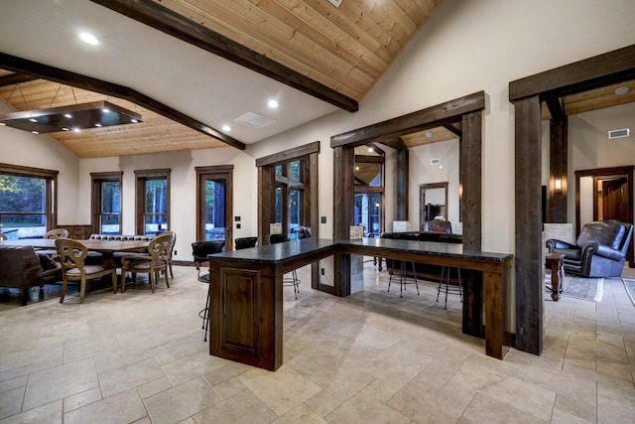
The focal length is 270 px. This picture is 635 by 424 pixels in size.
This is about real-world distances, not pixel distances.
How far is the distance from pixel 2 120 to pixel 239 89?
3928 mm

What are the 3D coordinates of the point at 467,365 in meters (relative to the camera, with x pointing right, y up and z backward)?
(1.22, -1.25, -2.20)

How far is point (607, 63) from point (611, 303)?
337 cm

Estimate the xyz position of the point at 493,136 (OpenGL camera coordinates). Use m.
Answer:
(1.70, 0.73, -2.60)

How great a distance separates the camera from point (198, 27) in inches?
97.0

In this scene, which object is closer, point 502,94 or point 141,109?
point 502,94

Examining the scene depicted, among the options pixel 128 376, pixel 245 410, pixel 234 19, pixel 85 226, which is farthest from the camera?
pixel 85 226

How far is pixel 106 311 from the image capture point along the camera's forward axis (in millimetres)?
3479

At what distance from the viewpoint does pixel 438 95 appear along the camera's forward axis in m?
3.02

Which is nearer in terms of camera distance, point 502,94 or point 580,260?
point 502,94

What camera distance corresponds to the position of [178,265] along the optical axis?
21.7 ft

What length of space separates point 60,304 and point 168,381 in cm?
301

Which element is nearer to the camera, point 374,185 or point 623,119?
point 623,119

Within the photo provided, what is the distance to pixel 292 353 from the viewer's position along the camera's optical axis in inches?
95.0

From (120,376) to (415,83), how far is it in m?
4.04

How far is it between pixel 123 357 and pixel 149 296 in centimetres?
199

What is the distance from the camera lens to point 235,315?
2.25m

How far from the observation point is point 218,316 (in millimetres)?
2328

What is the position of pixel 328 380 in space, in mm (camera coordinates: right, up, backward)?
(85, -1254, -2006)

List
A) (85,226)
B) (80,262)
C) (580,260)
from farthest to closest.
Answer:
(85,226) → (580,260) → (80,262)

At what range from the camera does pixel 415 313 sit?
338cm

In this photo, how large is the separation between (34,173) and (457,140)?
11.0 m

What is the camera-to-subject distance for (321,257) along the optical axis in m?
3.07
